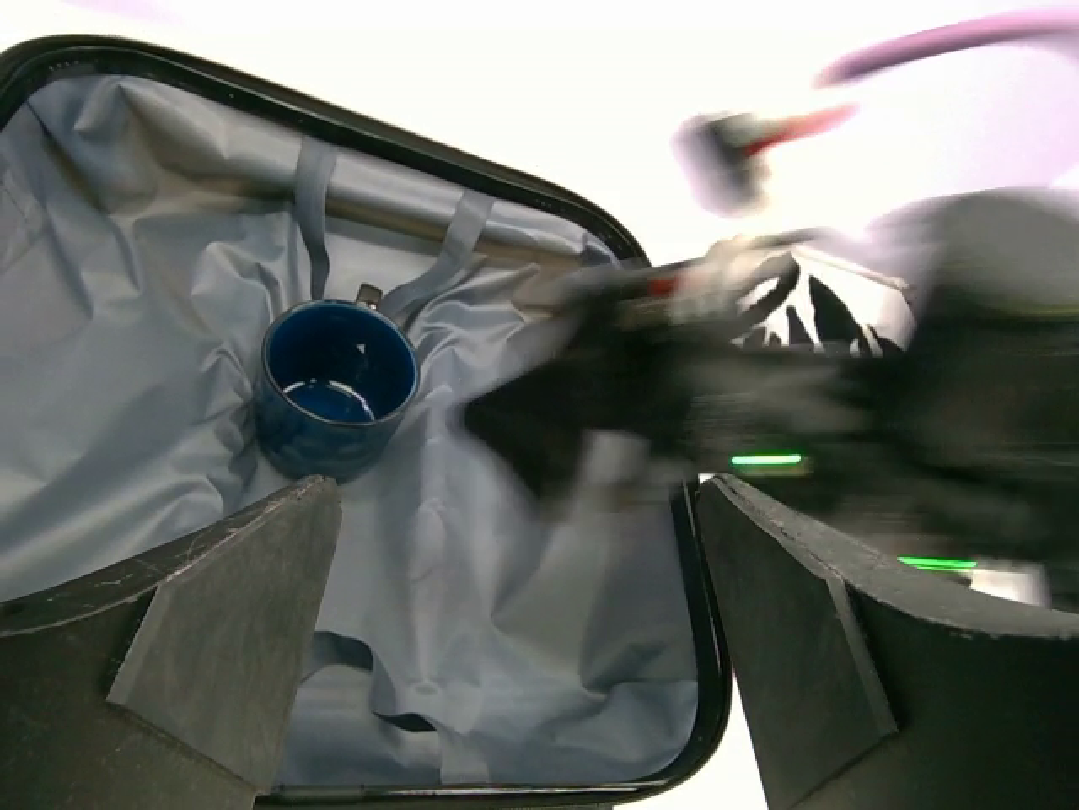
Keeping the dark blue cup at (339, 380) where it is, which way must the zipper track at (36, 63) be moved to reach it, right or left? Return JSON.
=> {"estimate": "right"}
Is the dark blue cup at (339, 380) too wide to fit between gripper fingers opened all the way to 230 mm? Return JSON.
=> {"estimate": false}
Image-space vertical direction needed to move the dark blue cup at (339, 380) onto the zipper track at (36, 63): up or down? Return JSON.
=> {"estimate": "up"}
